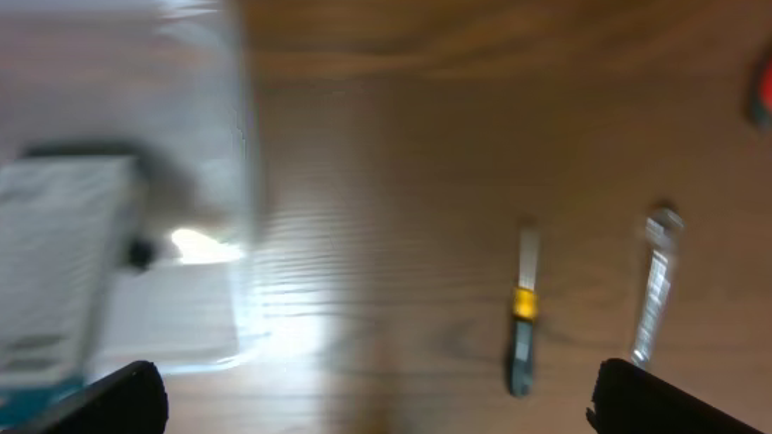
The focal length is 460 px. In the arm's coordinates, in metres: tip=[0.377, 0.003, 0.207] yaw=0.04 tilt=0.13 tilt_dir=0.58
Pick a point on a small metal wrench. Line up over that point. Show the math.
Small metal wrench: pixel (664, 220)
Where the gripper would land: (334, 165)
Error right in the picture ≈ 0.242 m
Error up in the picture ≈ -0.044 m
Picture right, in the arm's axes = (cos(yaw), sin(yaw)) = (cos(0.04), sin(0.04)) = (0.999, 0.040)
Picture up, in the arm's axes = (-sin(yaw), cos(yaw)) = (-0.040, 0.999)
Move = error right × picture right + error up × picture up = 0.242 × (0.999, 0.040) + (-0.044) × (-0.040, 0.999) = (0.244, -0.034) m
Target = tip + move = (0.377, 0.003) + (0.244, -0.034) = (0.621, -0.031) m
Distance to move = √(0.244² + (-0.034)²) = 0.246 m
Lined up before the move (within 0.02 m)? 0.246 ≥ 0.02, so no
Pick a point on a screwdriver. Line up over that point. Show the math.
Screwdriver: pixel (526, 298)
Where the gripper would land: (334, 165)
Error right in the picture ≈ 0.141 m
Error up in the picture ≈ -0.101 m
Picture right, in the arm's axes = (cos(yaw), sin(yaw)) = (cos(0.04), sin(0.04)) = (0.999, 0.040)
Picture up, in the arm's axes = (-sin(yaw), cos(yaw)) = (-0.040, 0.999)
Move = error right × picture right + error up × picture up = 0.141 × (0.999, 0.040) + (-0.101) × (-0.040, 0.999) = (0.145, -0.095) m
Target = tip + move = (0.377, 0.003) + (0.145, -0.095) = (0.522, -0.092) m
Distance to move = √(0.145² + (-0.095)²) = 0.173 m
Lined up before the move (within 0.02 m)? 0.173 ≥ 0.02, so no
